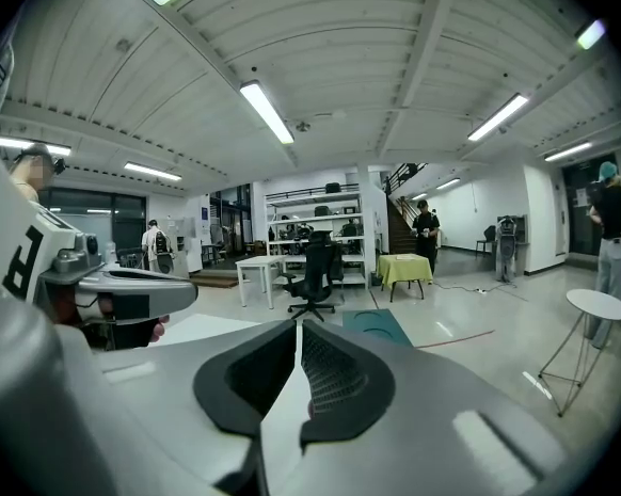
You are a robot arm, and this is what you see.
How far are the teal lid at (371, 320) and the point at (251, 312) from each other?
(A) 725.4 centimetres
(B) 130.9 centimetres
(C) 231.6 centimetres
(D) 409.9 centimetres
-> C
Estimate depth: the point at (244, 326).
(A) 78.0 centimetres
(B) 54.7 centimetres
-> B
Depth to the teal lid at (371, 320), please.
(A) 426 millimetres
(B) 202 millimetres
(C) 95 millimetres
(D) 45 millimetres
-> A
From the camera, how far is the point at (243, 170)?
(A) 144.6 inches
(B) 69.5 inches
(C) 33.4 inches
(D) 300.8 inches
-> A
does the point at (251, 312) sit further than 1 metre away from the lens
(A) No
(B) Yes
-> B
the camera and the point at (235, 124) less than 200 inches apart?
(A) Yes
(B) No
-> A
